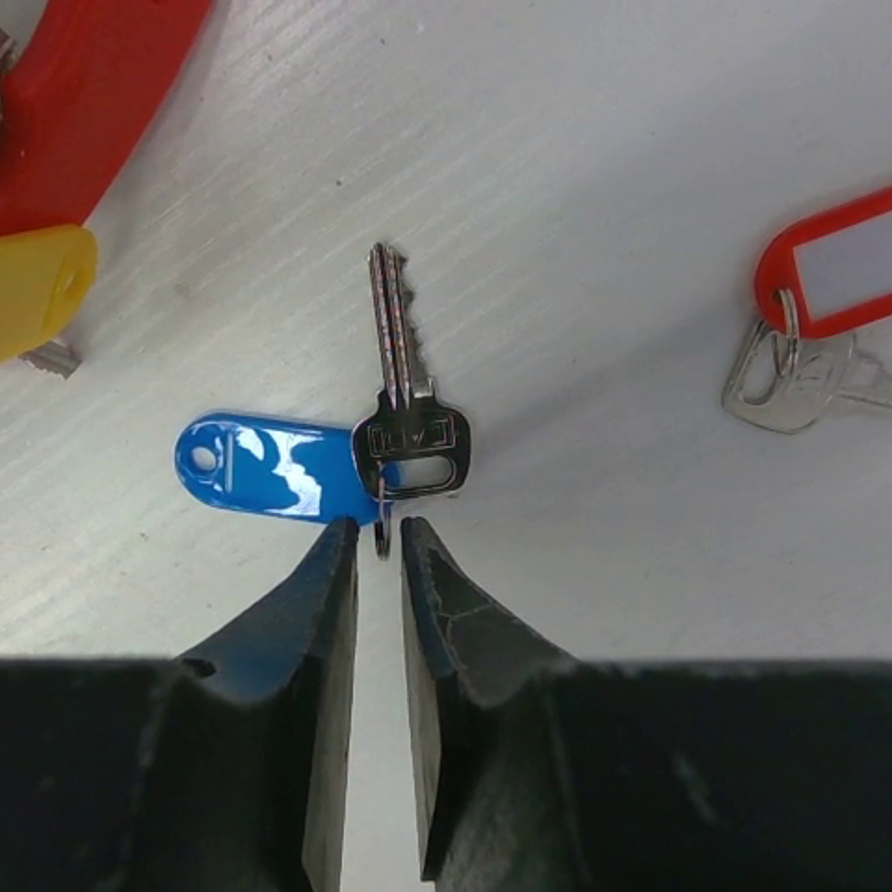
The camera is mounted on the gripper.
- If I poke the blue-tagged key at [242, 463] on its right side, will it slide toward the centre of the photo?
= no
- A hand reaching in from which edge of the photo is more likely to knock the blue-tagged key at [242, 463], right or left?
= left
